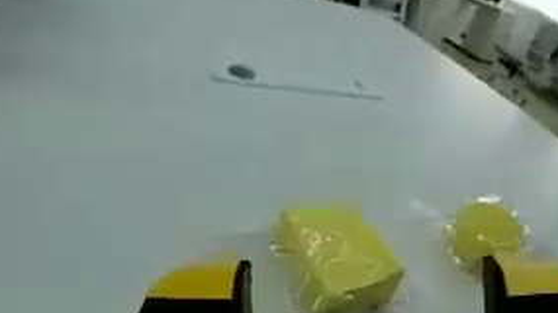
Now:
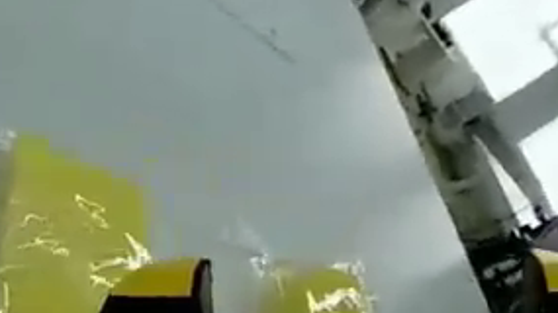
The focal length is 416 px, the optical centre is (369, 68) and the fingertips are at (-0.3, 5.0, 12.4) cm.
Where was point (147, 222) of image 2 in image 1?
[364, 214]
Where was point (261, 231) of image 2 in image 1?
[427, 201]
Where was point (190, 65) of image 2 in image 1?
[327, 136]
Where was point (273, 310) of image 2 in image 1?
[452, 247]
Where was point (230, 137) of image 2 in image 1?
[377, 162]
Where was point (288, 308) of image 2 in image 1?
[462, 242]
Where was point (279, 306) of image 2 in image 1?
[455, 243]
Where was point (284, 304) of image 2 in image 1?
[458, 240]
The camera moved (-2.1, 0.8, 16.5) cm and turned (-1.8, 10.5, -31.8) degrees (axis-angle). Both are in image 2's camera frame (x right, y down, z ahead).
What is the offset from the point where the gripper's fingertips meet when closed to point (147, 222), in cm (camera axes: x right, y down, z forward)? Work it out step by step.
In image 1: (364, 214)
Lens distortion: too large to triangulate
Depth ≈ 16.1 cm
Right of the camera ≈ -10.1 cm
Down from the camera ≈ 7.0 cm
From the fingertips = (right, down, depth) − fingertips = (-10.1, 7.0, 16.1) − (-0.3, 5.0, 12.4) = (-9.8, 2.0, 3.7) cm
Between the fingers? no
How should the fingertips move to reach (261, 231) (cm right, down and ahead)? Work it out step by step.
In image 1: (427, 201)
Lens distortion: significant, but it mostly cancels in the depth
Corrected for the turn = (427, 201) rotated by (1.8, -10.5, 31.8) degrees = (279, 178)
Disparity in y = 178 − 231 = -53 px
Pixels from centre = 178 − 68 = 110 px
Depth = (focal length × move down − pixels from centre × move ahead) / disparity = (416 × 0.8 − 110 × 16.5) / (-53) = (332.8 − 1815) / (-53) = -1482.2 / (-53) = 28.0 cm
Right of the camera ≈ -7.9 cm
Down from the camera ≈ 12.0 cm
From the fingertips = (right, down, depth) − fingertips = (-7.9, 12.0, 28.0) − (-0.3, 5.0, 12.4) = (-7.6, 7.0, 15.6) cm
Between the fingers? no
